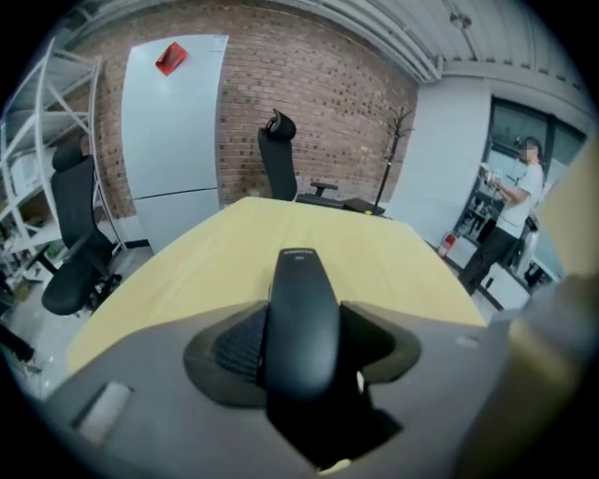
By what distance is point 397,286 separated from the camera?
0.196 m

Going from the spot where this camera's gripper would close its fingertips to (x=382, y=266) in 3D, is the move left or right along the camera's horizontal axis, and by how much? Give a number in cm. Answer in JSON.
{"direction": "right", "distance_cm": 14.2}

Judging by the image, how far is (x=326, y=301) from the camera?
95 mm

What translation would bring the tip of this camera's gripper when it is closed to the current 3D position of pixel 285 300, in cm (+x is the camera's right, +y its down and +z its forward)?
(-1.9, -0.5, -1.4)

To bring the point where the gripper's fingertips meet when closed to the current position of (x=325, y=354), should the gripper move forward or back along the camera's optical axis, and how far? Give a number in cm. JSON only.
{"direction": "back", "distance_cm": 4.6}

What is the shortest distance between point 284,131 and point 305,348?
971 mm

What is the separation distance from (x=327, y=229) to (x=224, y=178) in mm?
1210

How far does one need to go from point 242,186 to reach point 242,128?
1.708 feet

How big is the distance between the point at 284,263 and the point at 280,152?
904 millimetres

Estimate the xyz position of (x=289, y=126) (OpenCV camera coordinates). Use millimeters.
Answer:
(-77, -702, 785)

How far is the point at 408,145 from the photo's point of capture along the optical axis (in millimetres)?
1712

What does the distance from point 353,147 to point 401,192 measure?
1242 millimetres

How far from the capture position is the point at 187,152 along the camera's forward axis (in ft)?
1.669

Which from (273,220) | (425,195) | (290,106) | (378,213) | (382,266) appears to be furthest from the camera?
(425,195)

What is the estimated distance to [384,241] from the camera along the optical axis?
0.318 meters

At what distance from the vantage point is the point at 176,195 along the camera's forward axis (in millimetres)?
583

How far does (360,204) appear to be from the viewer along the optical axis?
1424 mm

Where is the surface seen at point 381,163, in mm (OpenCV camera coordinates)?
(1161, -1036, 1762)

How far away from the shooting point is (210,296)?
0.485ft

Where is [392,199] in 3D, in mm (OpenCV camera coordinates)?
(1607, -613, 2198)

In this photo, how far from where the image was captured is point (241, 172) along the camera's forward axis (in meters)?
1.173

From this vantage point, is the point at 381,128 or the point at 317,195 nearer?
the point at 317,195

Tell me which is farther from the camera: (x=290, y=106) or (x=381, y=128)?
(x=381, y=128)

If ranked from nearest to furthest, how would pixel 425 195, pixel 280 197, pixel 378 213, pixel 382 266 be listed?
pixel 382 266
pixel 280 197
pixel 378 213
pixel 425 195

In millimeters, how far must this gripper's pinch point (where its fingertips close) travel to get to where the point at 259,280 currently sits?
98

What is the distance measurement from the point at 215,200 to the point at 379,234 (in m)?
0.792

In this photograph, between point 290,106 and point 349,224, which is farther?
point 290,106
